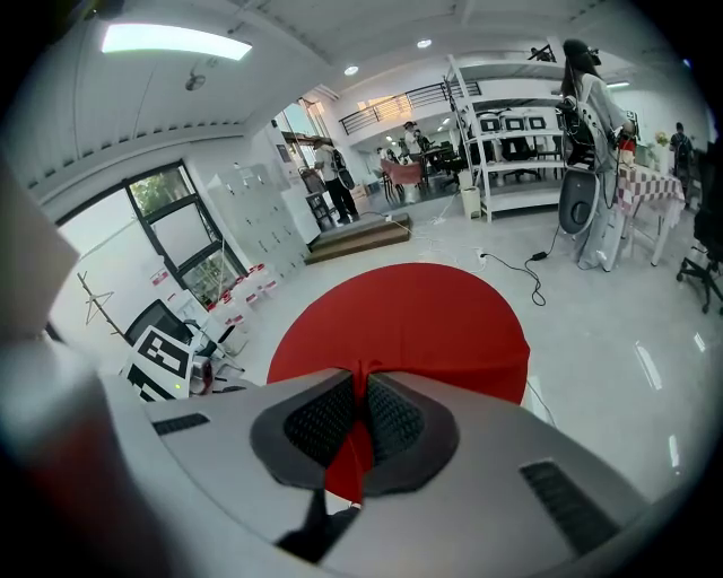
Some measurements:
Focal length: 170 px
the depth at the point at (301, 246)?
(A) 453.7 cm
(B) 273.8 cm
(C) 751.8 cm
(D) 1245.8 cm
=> B
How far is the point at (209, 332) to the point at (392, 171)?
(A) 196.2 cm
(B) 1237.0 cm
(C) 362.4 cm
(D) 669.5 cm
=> C
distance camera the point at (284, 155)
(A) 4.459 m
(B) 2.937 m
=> B
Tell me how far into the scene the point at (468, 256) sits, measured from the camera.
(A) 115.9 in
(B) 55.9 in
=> B
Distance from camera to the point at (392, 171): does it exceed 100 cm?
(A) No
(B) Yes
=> B
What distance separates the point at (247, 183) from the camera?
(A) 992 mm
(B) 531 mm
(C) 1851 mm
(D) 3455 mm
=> C
